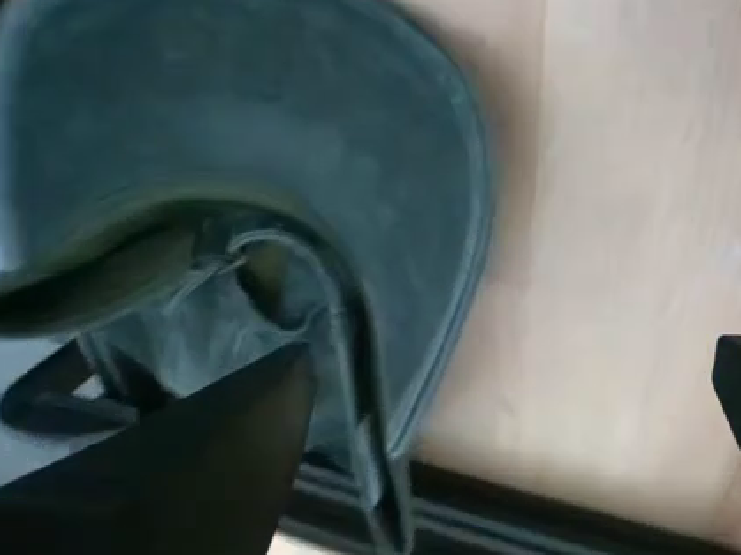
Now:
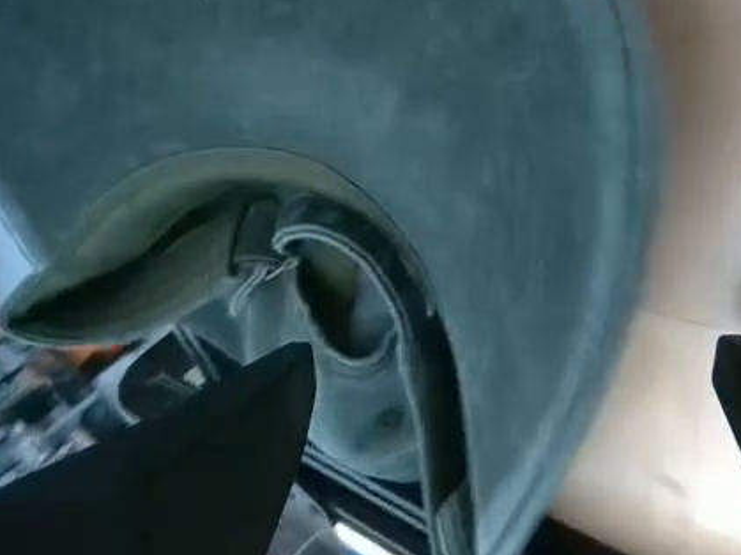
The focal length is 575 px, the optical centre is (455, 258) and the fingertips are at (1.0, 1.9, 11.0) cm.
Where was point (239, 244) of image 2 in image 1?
[200, 246]
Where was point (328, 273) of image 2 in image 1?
[260, 273]
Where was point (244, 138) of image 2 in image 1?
[219, 169]
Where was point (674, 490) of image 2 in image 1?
[509, 413]
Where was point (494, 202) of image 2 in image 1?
[404, 210]
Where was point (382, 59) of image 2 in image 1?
[333, 116]
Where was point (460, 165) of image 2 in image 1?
[380, 184]
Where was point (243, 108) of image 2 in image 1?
[223, 149]
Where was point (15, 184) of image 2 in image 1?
[20, 194]
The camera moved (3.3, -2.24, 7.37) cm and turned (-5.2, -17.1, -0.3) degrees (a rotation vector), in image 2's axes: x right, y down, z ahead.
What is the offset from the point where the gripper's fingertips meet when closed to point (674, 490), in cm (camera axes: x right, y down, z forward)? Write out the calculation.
Match in image 1: (509, 413)
Lens distortion: small
With the camera's turn undone = (509, 413) rotated by (5.2, 17.1, 0.3) degrees = (689, 368)
Disparity in y = 368 − 490 = -122 px
Pixels from centre = 368 − 258 = 110 px
Depth = (focal length × move down − pixels from centre × move ahead) / disparity = (575 × (-2.24) − 110 × 7.37) / (-122) = (-1288 − 810.7) / (-122) = -2098.7 / (-122) = 17.2 cm
Right of the camera = (x − centre x) × depth / focal length = (674 − 455) × 17.2 / 575 = 6.6 cm
Down from the camera = (y − centre y) × depth / focal length = (490 − 258) × 17.2 / 575 = 6.9 cm
From the fingertips = (right, down, depth) − fingertips = (6.6, 6.9, 17.2) − (1.0, 1.9, 11.0) = (5.6, 5.0, 6.2) cm
Between the fingers? no
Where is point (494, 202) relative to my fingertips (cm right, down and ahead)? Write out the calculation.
Match in image 1: (404, 210)
Lens distortion: small
With the camera's turn undone = (404, 210) rotated by (5.2, 17.1, 0.3) degrees = (579, 155)
Disparity in x = 579 − 494 = 85 px
Pixels from centre = 579 − 455 = 124 px
Depth = (focal length × move right − pixels from centre × move ahead) / disparity = (575 × 3.3 − 124 × 7.37) / 85 = (1897.5 − 913.88) / 85 = 983.62 / 85 = 11.6 cm
Right of the camera = (x − centre x) × depth / focal length = (494 − 455) × 11.6 / 575 = 0.8 cm
Down from the camera = (y − centre y) × depth / focal length = (202 − 258) × 11.6 / 575 = -1.1 cm
From the fingertips = (right, down, depth) − fingertips = (0.8, -1.1, 11.6) − (1.0, 1.9, 11.0) = (-0.2, -3.0, 0.6) cm
Between the fingers? no
